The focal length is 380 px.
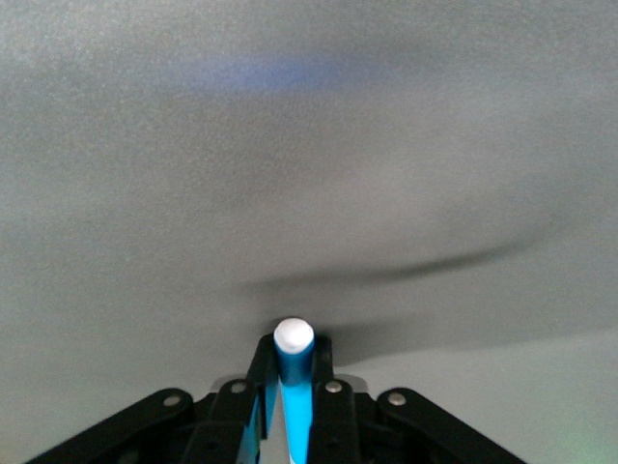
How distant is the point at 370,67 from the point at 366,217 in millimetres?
44

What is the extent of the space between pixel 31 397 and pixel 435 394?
0.629ft

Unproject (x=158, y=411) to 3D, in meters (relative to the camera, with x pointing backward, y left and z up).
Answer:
(-0.107, 0.044, -0.051)

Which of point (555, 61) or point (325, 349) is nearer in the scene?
point (555, 61)

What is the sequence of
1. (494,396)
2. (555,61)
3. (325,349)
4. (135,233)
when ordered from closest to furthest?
(555,61), (135,233), (325,349), (494,396)

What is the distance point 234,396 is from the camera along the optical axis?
115mm

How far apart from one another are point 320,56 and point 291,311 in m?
0.089

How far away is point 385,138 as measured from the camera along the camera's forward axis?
103mm

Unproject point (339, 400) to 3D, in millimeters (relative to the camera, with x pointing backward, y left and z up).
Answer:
(-111, -8, -50)

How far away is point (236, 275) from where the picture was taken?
131 mm

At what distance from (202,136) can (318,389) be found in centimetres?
8.3

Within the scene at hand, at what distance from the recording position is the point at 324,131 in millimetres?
102

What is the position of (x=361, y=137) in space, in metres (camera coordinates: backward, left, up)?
(-0.102, -0.014, 0.026)

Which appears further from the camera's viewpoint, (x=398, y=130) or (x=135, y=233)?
(x=135, y=233)

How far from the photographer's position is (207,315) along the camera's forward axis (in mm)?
143

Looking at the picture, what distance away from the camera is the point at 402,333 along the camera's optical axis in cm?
14.9

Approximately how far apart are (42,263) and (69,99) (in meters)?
0.063

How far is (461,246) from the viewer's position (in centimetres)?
12.4

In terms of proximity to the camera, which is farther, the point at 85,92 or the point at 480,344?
the point at 480,344

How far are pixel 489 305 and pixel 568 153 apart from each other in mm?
61

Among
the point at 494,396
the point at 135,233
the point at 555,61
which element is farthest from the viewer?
the point at 494,396

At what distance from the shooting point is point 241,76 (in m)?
0.093

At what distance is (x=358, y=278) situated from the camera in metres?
0.132
